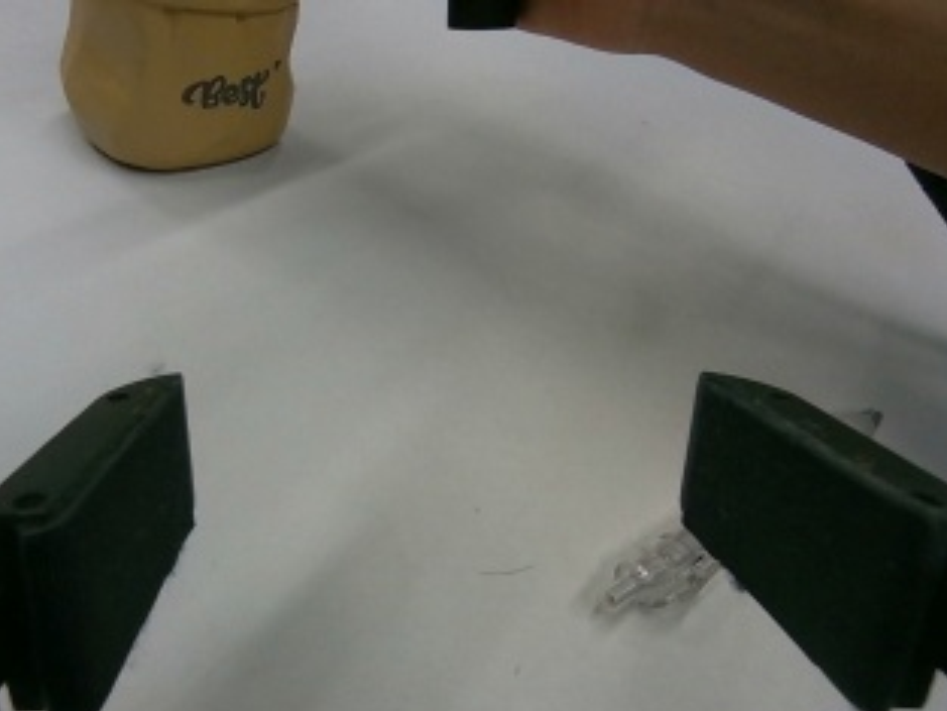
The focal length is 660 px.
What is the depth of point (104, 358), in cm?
17.7
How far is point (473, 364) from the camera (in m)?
0.208
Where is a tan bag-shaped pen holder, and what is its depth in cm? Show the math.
Location: (176, 65)
Opposite edges: (65, 84), (291, 84)
Size in pixels = 291 - 65 = 226 px
Real size: about 7.9 cm
Distance = focal length * real size / size in pixels = 660 * 7.9 / 226 = 23.1 cm
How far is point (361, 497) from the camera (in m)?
0.166
